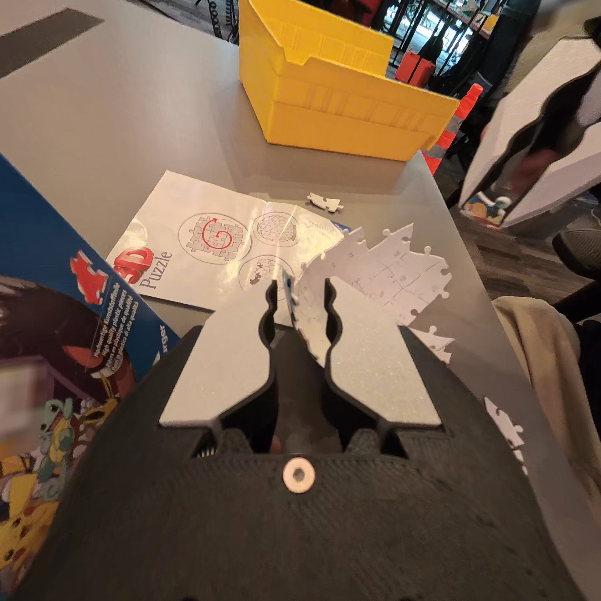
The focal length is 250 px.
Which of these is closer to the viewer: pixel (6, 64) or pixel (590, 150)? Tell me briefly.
That's pixel (590, 150).
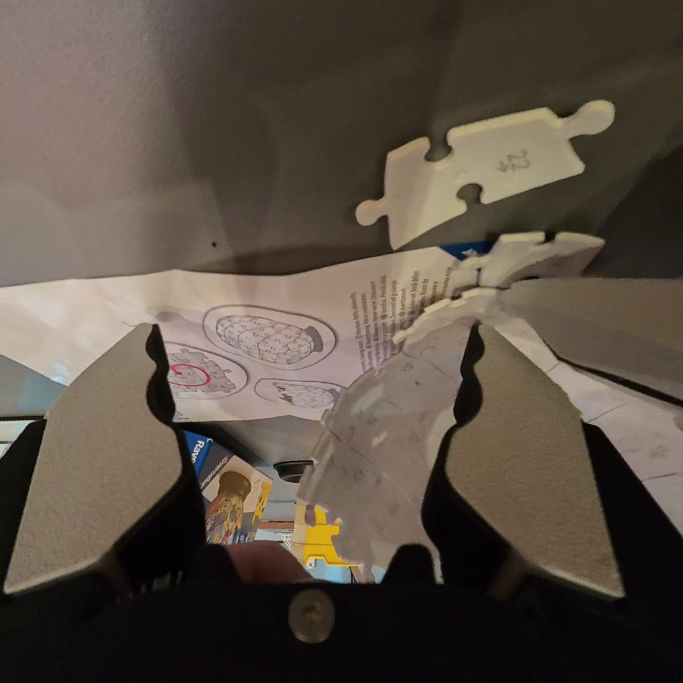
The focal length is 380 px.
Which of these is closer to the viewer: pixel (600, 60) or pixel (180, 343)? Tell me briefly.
That's pixel (600, 60).
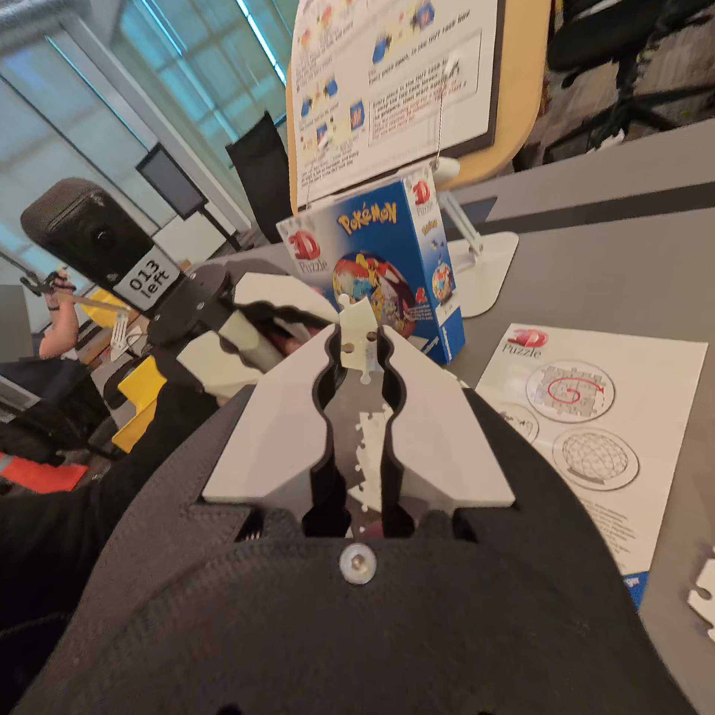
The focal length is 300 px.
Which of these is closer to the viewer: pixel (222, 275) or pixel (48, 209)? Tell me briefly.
That's pixel (48, 209).
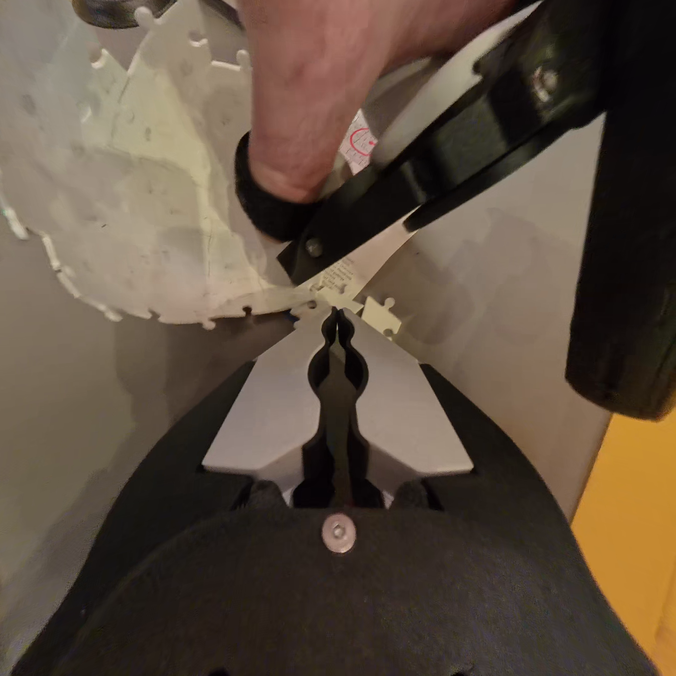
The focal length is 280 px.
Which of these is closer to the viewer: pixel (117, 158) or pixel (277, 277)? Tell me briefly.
That's pixel (117, 158).
